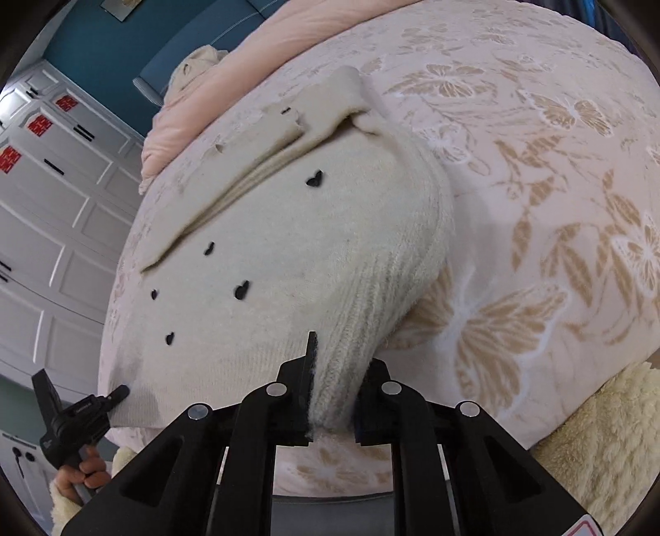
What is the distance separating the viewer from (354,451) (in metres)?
0.140

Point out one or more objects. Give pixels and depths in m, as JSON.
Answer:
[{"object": "sweater", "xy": [289, 256], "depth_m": 0.212}]

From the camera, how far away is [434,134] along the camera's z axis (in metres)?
0.203

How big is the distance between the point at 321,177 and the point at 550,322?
0.224 metres

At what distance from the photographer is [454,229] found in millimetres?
160

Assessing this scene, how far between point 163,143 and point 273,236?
98.5cm

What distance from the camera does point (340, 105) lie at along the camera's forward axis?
0.257m

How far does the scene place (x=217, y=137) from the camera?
1.932 feet

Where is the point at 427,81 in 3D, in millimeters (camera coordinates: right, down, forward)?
(128, -263, 250)

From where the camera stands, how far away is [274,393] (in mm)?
76

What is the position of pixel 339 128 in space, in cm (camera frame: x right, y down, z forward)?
(0.9, -17.6, 26.5)

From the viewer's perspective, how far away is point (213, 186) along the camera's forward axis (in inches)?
14.43

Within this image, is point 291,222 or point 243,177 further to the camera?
point 243,177

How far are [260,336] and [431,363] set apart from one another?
0.413 ft

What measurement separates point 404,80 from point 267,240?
0.296 m

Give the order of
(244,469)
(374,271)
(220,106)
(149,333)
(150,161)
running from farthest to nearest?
1. (150,161)
2. (220,106)
3. (149,333)
4. (374,271)
5. (244,469)

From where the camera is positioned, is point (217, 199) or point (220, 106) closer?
point (217, 199)

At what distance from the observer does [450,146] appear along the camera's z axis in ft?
0.618
